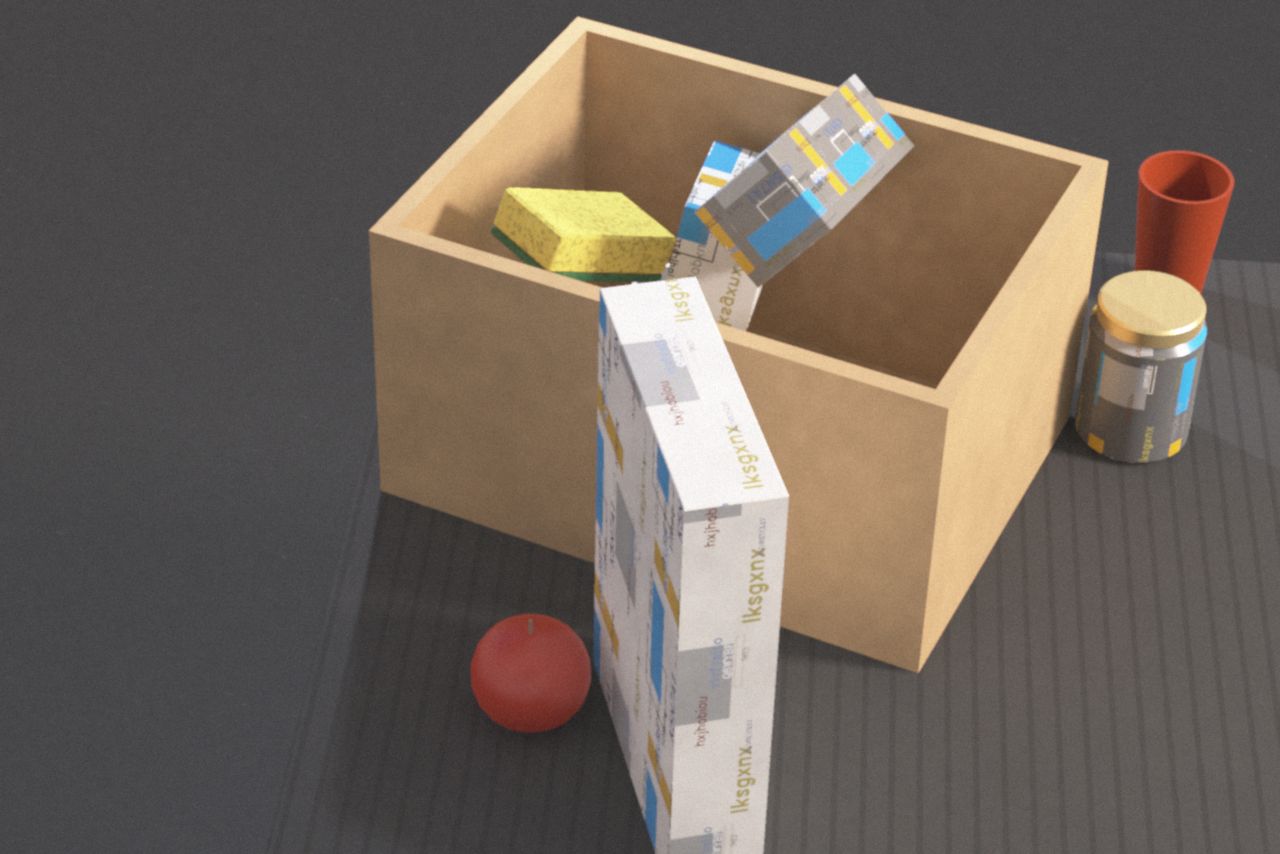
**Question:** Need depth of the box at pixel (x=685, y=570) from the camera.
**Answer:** The box at pixel (x=685, y=570) sits about 155 cm away.

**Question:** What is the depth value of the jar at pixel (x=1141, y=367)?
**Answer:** 198 cm or so.

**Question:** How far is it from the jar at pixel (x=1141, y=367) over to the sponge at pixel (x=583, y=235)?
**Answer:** 40 cm or so.

